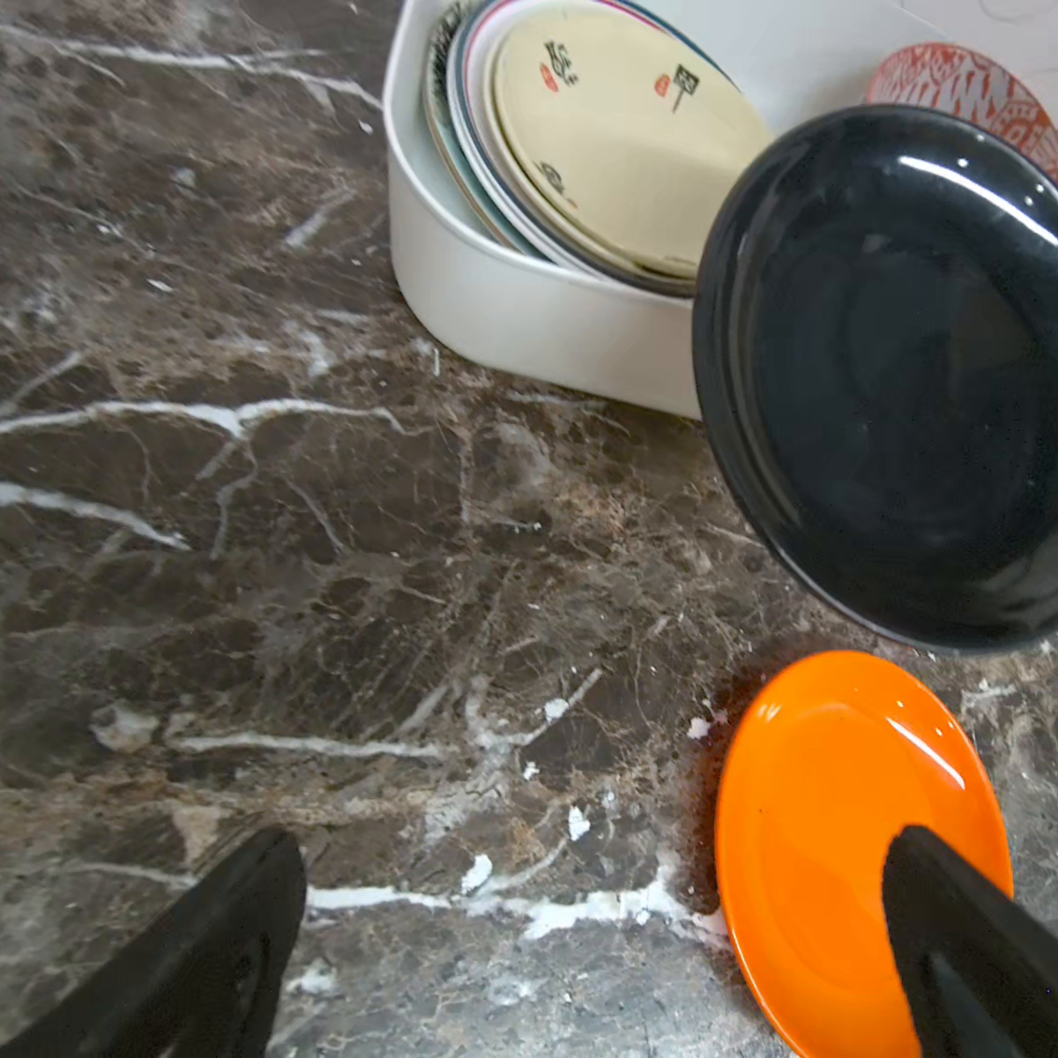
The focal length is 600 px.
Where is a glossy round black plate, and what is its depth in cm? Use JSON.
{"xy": [935, 443], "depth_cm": 18.2}
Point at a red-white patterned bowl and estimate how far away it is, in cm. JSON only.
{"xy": [946, 78], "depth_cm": 33.6}
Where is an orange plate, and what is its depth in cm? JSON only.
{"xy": [853, 758], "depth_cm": 26.5}
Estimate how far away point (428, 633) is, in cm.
22.3
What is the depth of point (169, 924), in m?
0.073
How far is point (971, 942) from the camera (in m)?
0.074
